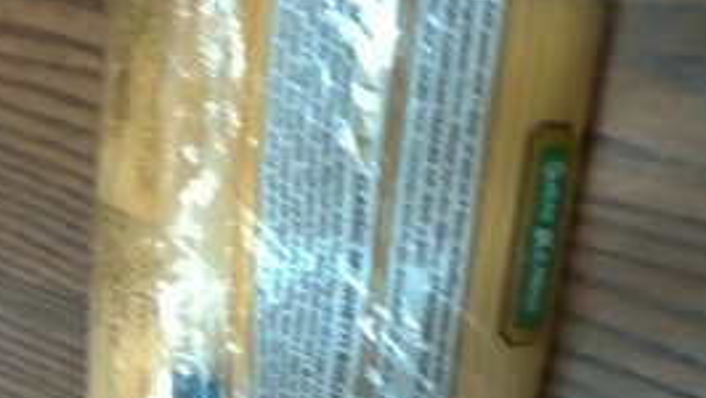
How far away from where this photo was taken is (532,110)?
0.389ft

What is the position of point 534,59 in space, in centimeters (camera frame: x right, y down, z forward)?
(2.5, -1.9, 11.7)

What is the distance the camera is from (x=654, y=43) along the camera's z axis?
0.13m

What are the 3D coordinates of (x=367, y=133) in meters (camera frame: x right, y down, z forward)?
(0.002, -0.009, 0.120)

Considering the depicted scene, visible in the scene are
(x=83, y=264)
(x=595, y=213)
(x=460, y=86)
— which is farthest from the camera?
(x=83, y=264)

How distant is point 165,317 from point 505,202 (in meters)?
0.06

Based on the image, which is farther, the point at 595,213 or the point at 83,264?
the point at 83,264

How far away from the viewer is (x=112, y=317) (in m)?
0.15

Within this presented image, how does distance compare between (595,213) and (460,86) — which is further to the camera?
(595,213)

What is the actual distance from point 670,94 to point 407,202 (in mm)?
46

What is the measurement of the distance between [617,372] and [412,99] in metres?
0.06

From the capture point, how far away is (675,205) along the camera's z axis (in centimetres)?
13.2

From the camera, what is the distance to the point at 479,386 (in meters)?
0.13

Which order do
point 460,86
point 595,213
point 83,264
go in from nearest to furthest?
point 460,86
point 595,213
point 83,264

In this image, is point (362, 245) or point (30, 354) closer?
point (362, 245)

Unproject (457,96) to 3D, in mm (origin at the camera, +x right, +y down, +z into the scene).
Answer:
(14, -14, 117)

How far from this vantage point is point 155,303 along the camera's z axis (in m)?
0.14

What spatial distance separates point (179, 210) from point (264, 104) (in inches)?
0.94

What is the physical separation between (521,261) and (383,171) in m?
0.02

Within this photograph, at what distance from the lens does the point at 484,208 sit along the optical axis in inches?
4.72

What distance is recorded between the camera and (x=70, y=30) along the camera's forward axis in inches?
7.49

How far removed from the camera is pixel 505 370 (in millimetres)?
127
